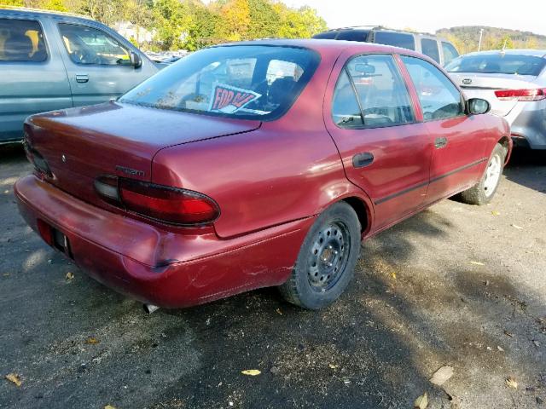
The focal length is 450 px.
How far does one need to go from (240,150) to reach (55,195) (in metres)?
1.13

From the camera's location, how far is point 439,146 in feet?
11.3

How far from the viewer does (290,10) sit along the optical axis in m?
65.6

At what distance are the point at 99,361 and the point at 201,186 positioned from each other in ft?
3.57

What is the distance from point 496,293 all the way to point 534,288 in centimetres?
33

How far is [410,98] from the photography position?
327 cm

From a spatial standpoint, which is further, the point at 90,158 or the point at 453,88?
the point at 453,88

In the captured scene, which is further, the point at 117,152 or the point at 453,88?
the point at 453,88

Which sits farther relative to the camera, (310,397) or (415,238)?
(415,238)

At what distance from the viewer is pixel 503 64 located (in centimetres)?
667

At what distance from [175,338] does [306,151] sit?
124cm

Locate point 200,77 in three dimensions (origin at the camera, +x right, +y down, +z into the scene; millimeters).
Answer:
(-464, -820, 2908)

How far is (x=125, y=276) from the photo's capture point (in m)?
2.02

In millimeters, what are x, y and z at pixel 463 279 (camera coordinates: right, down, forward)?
(1383, 541, 3279)

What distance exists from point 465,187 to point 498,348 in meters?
2.03

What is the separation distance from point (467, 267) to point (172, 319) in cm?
224

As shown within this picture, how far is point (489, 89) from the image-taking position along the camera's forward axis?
19.6 ft

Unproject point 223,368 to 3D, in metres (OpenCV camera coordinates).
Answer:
(-0.25, 0.82, 2.26)

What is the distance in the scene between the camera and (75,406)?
1.99 meters

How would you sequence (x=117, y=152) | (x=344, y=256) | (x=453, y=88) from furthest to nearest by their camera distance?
(x=453, y=88) > (x=344, y=256) > (x=117, y=152)

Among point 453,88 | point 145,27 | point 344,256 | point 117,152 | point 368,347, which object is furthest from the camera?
point 145,27

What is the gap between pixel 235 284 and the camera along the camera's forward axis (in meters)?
2.20

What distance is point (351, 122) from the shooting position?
8.91 feet
